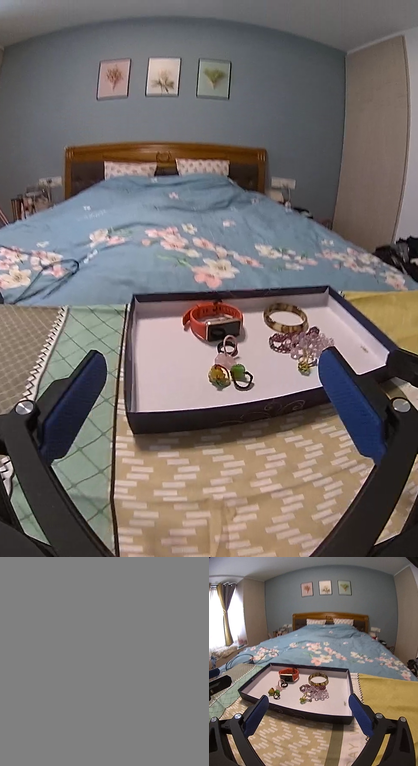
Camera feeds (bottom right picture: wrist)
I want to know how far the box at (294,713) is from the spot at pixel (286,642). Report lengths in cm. 104 cm
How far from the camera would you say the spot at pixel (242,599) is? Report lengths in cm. 159 cm
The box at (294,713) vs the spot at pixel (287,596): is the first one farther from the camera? no
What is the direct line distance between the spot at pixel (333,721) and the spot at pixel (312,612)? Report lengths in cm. 234 cm
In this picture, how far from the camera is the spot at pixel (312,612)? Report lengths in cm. 214 cm
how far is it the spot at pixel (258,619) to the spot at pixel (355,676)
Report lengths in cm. 286 cm
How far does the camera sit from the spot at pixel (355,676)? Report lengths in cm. 31 cm
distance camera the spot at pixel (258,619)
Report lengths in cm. 228 cm
